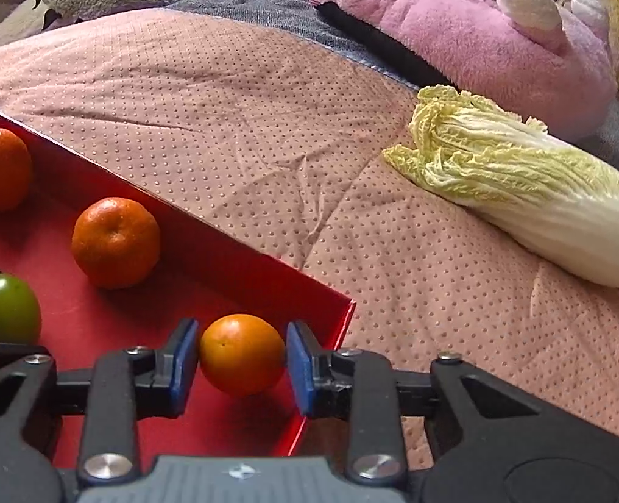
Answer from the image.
how far away is the small orange at (242, 353) from the camera in this shot
[inches]
Answer: Estimated at 5.3in.
is the point at (348, 372) behind the point at (174, 42) depth-wise
(Y/N)
Answer: N
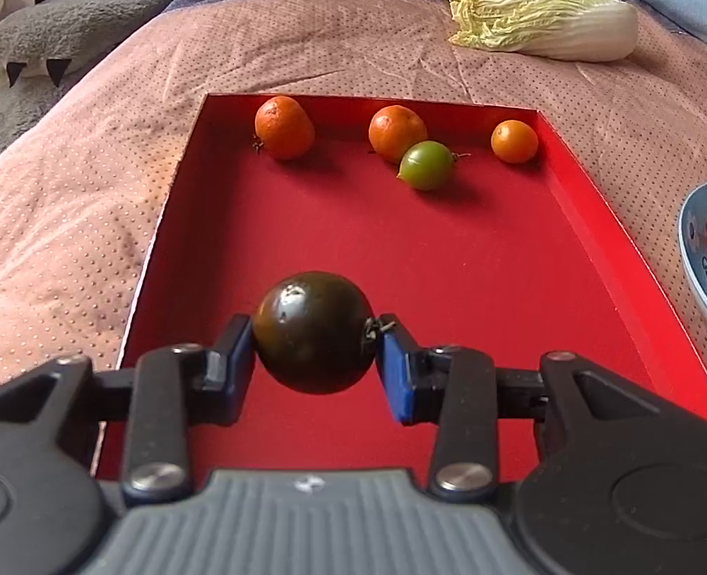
how far away is the point at (191, 565) from the camera in this shot
[inches]
Answer: Estimated at 1.9in.
is the red tray at (479, 273) behind the napa cabbage at (544, 28) depth-wise
(Y/N)
Answer: N
